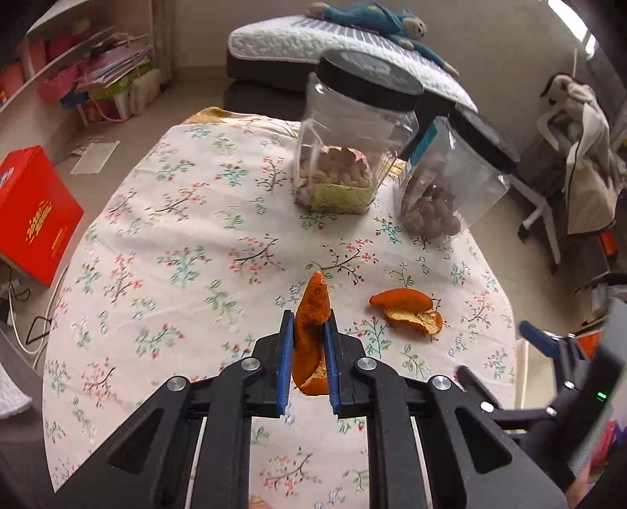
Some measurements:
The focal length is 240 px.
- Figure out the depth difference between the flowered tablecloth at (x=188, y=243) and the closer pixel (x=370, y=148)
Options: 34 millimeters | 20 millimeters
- 34 millimeters
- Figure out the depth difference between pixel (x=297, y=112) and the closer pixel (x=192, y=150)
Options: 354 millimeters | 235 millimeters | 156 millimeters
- 156 millimeters
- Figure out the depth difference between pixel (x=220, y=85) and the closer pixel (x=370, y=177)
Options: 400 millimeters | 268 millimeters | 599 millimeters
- 599 millimeters
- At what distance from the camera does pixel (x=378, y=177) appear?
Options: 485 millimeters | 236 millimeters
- 236 millimeters
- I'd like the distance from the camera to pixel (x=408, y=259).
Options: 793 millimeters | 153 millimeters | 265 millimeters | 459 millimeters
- 265 millimeters
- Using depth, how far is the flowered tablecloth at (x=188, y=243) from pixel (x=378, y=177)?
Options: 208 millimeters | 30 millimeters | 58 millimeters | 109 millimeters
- 208 millimeters
